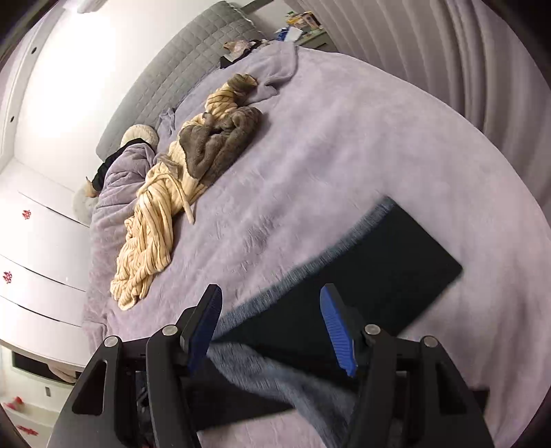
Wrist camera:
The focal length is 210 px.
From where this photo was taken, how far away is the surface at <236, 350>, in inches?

11.0

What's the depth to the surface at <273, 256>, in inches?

12.1

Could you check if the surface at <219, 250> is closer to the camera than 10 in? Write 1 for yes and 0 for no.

0

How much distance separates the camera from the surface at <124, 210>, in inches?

32.3

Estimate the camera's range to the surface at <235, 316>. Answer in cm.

30.7

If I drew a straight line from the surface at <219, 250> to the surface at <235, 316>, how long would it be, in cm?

13.1

